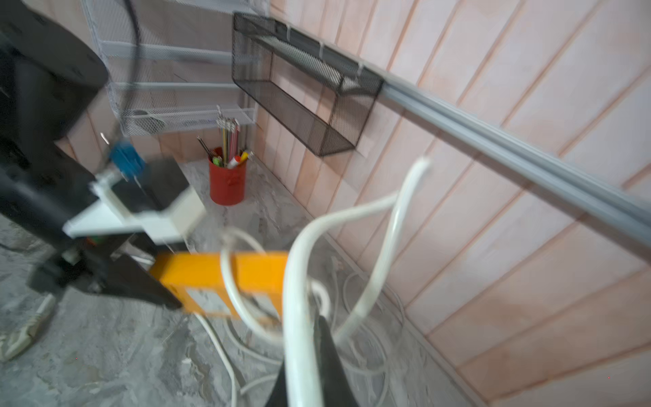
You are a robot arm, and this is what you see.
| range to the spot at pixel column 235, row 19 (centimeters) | 48.3 |
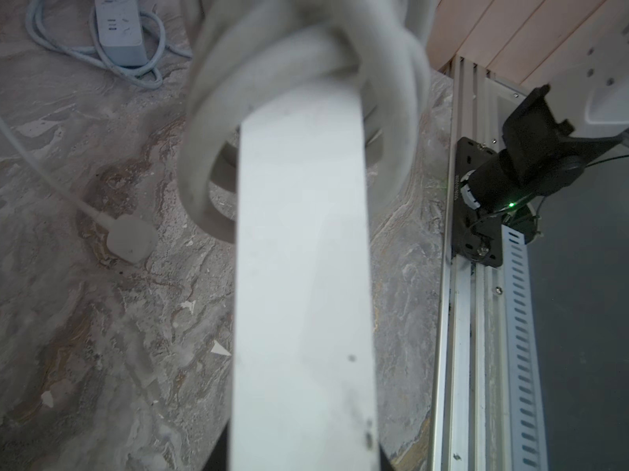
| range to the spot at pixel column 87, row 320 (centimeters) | 21.2 |
